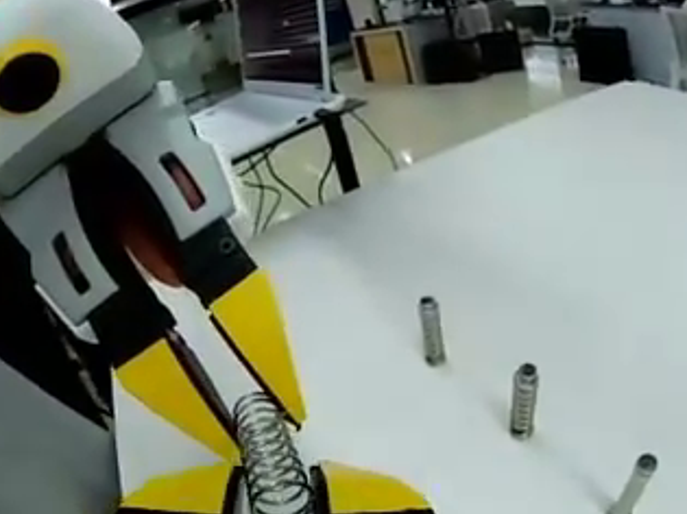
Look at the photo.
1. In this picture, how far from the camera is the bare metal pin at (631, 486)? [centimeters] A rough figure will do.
Approximately 18 centimetres.
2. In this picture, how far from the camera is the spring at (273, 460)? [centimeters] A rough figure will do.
Approximately 12 centimetres.
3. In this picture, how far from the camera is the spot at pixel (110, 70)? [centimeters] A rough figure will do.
Approximately 13 centimetres.
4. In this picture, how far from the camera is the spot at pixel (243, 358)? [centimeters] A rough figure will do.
Approximately 13 centimetres.
